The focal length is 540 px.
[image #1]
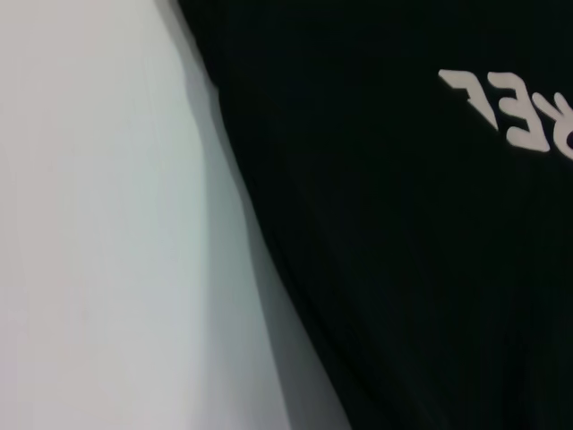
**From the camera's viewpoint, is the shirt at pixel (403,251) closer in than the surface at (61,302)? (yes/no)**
no

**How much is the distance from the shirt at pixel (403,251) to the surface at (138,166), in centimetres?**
approx. 11.8 centimetres

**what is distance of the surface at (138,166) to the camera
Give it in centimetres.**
approx. 21.0 centimetres

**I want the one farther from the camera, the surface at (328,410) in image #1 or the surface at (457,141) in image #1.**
the surface at (457,141) in image #1

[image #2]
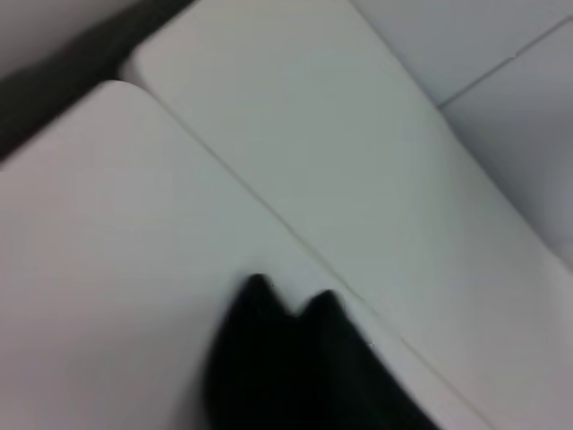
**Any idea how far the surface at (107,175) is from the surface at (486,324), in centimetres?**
approx. 44.6 centimetres

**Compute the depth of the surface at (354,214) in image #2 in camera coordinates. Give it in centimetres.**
approx. 48.3 centimetres

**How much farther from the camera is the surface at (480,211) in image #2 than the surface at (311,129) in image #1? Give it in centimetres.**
54.8 centimetres

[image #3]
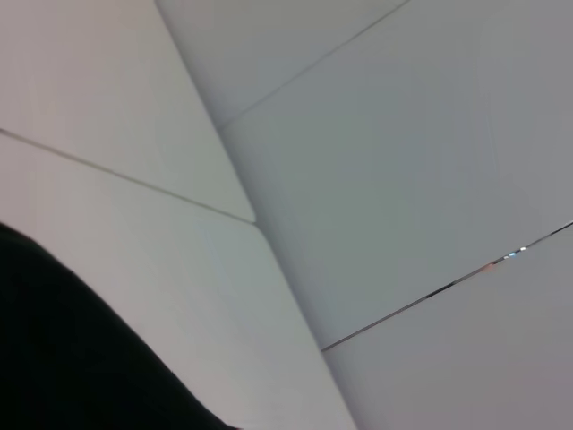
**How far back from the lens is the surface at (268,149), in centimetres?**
approx. 75.4 centimetres

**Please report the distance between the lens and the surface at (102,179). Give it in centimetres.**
approx. 43.3 centimetres

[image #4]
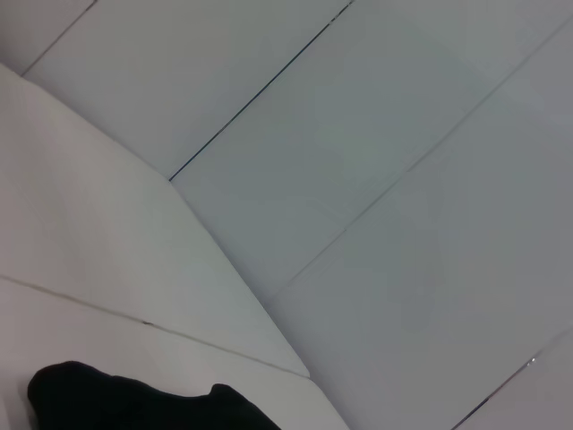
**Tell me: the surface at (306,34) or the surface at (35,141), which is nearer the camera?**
the surface at (35,141)

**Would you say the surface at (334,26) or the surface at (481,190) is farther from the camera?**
the surface at (334,26)

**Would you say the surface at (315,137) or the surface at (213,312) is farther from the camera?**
the surface at (315,137)

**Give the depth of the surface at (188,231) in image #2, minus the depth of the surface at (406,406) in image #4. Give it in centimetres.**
-52.6 centimetres

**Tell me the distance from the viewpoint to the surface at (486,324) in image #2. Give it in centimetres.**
approx. 58.1 centimetres

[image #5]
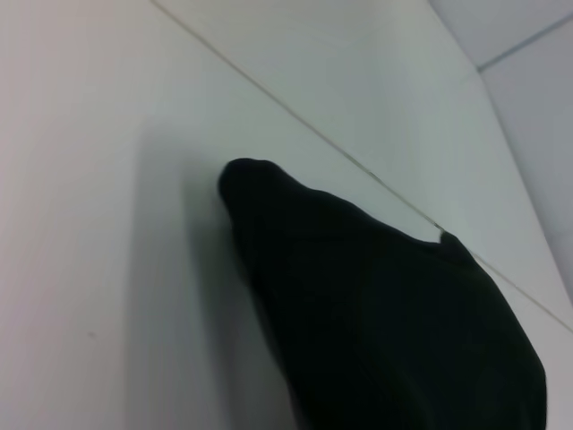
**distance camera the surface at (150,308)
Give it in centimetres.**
approx. 18.9 centimetres

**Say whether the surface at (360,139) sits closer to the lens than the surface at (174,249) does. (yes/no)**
no

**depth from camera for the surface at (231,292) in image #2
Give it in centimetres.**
approx. 31.3 centimetres

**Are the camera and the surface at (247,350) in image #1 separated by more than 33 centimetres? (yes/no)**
no

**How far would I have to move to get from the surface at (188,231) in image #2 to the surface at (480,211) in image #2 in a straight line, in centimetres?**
approx. 58.5 centimetres

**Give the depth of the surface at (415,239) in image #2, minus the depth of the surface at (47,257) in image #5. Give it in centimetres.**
39.4 centimetres

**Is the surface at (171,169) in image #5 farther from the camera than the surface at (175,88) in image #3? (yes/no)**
no

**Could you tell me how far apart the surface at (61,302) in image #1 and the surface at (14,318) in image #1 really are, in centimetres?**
approx. 1.4 centimetres

